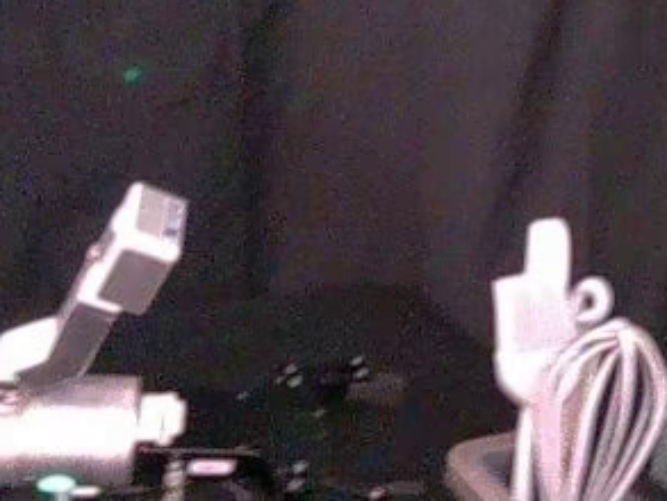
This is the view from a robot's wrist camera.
[request] Q: distance between the surface at <212, 367> and the surface at <17, 165>?
A) 15 cm B) 25 cm
[reply] B
[request] From the camera, how far is the surface at <212, 176>?
A) 233 cm B) 88 cm C) 379 cm D) 144 cm
[reply] B
[request] How far apart are the surface at <87, 235> and the surface at <212, 176> in real space, point to point?
A) 13 cm B) 27 cm C) 6 cm
[reply] A
